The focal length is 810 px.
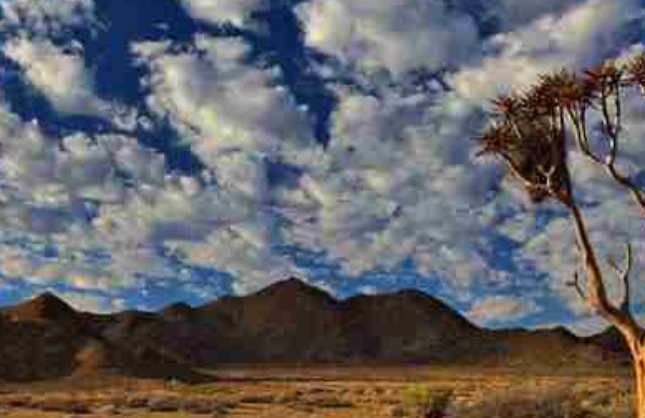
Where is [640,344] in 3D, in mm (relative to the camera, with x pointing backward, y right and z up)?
(-13152, 5075, -2177)

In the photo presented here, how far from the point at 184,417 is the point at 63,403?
10940 mm

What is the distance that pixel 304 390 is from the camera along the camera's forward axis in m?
60.4

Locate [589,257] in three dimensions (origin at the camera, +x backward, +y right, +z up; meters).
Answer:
(-13.81, 4.46, -0.84)

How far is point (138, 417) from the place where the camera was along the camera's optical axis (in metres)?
31.1

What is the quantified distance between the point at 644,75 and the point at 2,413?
90.8ft

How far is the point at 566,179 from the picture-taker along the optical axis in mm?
14600

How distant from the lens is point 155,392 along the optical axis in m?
54.1

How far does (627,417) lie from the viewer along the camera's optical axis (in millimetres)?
15236

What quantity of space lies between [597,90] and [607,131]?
82 centimetres

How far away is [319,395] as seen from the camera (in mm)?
52068

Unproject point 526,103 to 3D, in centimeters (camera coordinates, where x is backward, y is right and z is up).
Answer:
(-1498, 368, 189)

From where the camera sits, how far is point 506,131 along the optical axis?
15243 mm

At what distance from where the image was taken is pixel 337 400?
4502 cm

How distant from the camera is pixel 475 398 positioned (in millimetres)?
16347
